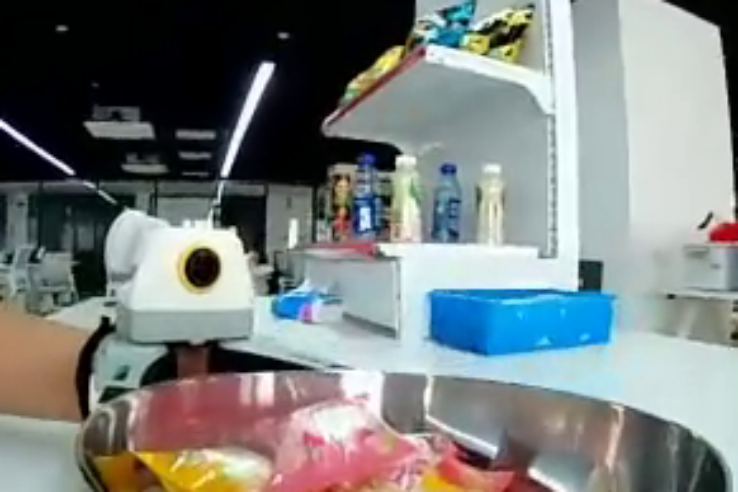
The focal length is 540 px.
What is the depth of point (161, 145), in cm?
591.0
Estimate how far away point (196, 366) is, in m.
0.284
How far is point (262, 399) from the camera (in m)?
0.217
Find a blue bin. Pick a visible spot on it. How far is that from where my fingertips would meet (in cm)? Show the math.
Where the fingertips would meet: at (453, 489), depth ≈ 12.8 cm
Blue bin: at (483, 320), depth ≈ 79.0 cm
Forward = object depth - fingertip depth = 79.0 - 12.8 = 66.2 cm
Right of the fingertips ≈ 9.9 cm
Down from the fingertips ≈ 1.9 cm
Total distance = √(forward² + right² + down²) = √(66.2² + 9.9² + 1.9²) = 67.0 cm
